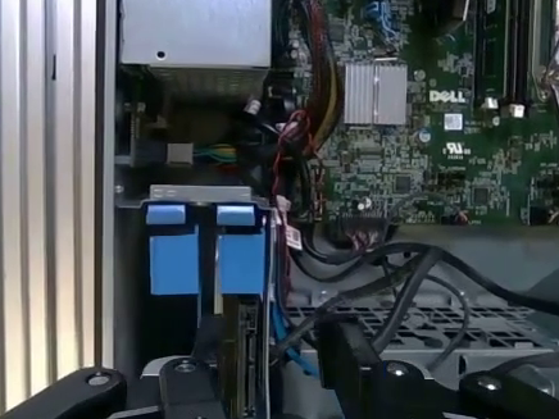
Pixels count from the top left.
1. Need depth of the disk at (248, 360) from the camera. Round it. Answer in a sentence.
The disk at (248, 360) is at a depth of 23 centimetres.
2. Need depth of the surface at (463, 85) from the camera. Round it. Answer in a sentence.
The surface at (463, 85) is at a depth of 37 centimetres.
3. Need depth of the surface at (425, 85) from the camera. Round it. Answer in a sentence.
The surface at (425, 85) is at a depth of 37 centimetres.
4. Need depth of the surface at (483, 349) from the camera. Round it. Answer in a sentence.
The surface at (483, 349) is at a depth of 31 centimetres.
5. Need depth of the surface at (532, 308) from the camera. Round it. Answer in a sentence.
The surface at (532, 308) is at a depth of 35 centimetres.
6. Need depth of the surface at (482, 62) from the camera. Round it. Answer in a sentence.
The surface at (482, 62) is at a depth of 37 centimetres.
